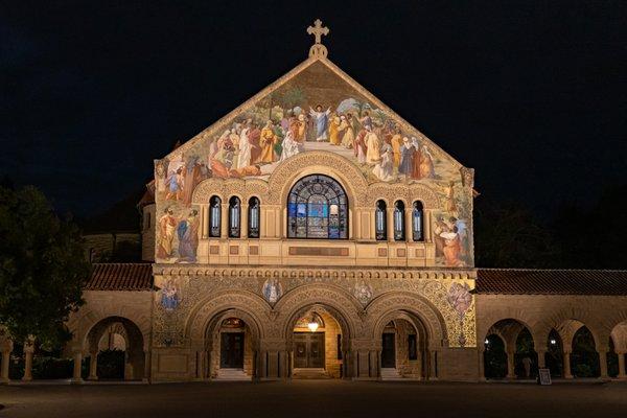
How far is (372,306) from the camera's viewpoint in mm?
35500

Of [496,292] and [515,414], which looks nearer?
[515,414]

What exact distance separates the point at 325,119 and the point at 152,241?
15.0 metres

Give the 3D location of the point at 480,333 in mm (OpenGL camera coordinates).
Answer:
(7285, -5458, -36312)

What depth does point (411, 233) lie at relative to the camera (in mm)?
36438

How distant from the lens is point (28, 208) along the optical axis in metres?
29.0

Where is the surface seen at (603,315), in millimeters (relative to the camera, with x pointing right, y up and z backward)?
(12980, -4748, -37188)

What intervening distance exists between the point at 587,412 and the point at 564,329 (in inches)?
735

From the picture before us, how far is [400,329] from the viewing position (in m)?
40.3

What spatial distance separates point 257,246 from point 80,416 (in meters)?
16.5

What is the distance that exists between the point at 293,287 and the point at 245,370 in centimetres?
694

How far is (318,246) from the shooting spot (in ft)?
118

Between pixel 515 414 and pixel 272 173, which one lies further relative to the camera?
pixel 272 173

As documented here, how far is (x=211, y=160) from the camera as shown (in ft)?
117

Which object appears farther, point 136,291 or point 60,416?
point 136,291

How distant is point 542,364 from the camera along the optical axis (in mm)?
35906

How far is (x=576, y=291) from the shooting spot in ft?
122

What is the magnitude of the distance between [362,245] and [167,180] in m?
8.79

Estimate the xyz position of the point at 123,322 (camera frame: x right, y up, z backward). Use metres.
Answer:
(-8.84, -5.28, -38.72)

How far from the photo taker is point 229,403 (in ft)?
74.8

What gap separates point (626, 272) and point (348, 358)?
14.3m
